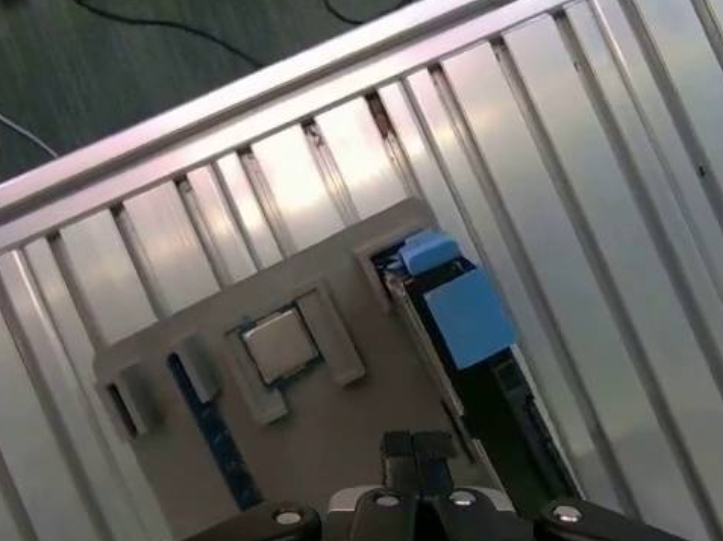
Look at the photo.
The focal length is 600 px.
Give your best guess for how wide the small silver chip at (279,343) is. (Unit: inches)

1.2 inches

